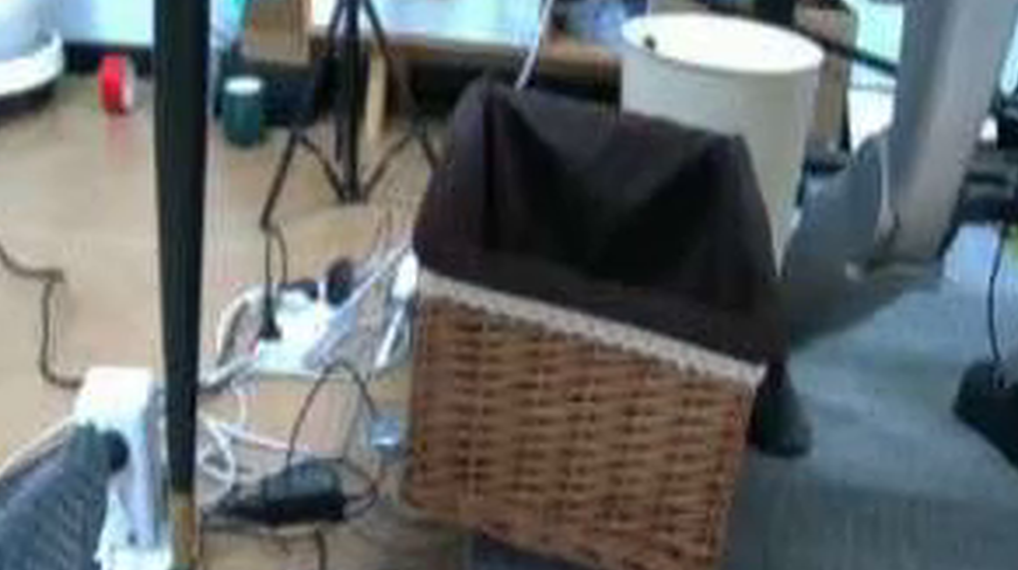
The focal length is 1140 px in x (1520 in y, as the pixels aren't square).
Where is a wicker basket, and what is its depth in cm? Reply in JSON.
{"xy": [578, 442], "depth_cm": 98.8}
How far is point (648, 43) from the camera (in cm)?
137.1
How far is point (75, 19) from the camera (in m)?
2.592
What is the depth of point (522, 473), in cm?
100.7
